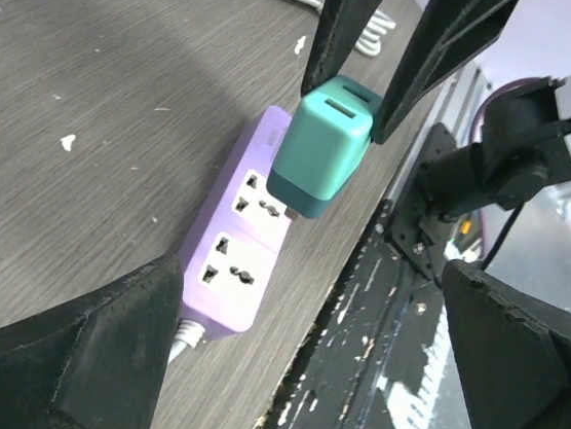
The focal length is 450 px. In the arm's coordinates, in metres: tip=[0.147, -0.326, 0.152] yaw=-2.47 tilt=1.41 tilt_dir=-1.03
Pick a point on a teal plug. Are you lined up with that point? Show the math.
Teal plug: pixel (326, 142)
Spot straight below the gripper: (151, 334)
Gap right in the picture ~ -0.005 m, after correcting for the viewing angle (in raw pixels, the point is right of the landing spot)
Gap up in the picture ~ 0.040 m
Picture right, in the arm's axes = (cos(yaw), sin(yaw)) = (cos(-2.47), sin(-2.47)) = (-0.783, -0.622)
Picture up, in the arm's axes = (-sin(yaw), cos(yaw)) = (0.622, -0.783)
Move = gap right * picture right + gap up * picture up = -0.005 * (-0.783, -0.622) + 0.040 * (0.622, -0.783) = (0.029, -0.028) m
Target = tip + move = (0.147, -0.326) + (0.029, -0.028) = (0.176, -0.354) m
Length of the move = sqrt(0.029**2 + (-0.028)**2) = 0.040 m
Lined up (within 0.02 m)? 0.040 >= 0.02, so no
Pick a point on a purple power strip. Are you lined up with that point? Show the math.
Purple power strip: pixel (232, 244)
Spot straight below the gripper: (151, 334)
Gap right in the picture ~ 0.026 m
Gap up in the picture ~ 0.049 m
Picture right, in the arm's axes = (cos(yaw), sin(yaw)) = (cos(-2.47), sin(-2.47)) = (-0.783, -0.622)
Picture up, in the arm's axes = (-sin(yaw), cos(yaw)) = (0.622, -0.783)
Move = gap right * picture right + gap up * picture up = 0.026 * (-0.783, -0.622) + 0.049 * (0.622, -0.783) = (0.010, -0.055) m
Target = tip + move = (0.147, -0.326) + (0.010, -0.055) = (0.157, -0.381) m
Length of the move = sqrt(0.010**2 + (-0.055)**2) = 0.056 m
Lined up (within 0.02 m)? 0.056 >= 0.02, so no
